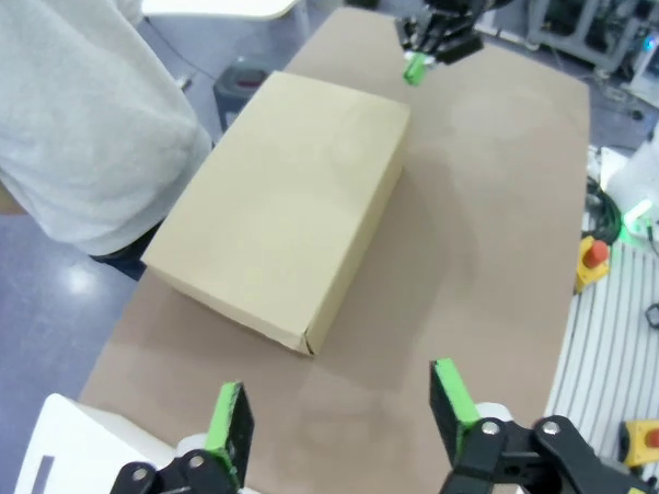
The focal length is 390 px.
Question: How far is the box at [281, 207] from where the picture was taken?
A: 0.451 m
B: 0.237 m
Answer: A

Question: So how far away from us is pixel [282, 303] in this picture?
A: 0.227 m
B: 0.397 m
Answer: B

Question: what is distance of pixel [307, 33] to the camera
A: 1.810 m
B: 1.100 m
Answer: B

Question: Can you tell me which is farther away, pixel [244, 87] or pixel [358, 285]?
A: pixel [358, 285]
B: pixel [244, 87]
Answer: B

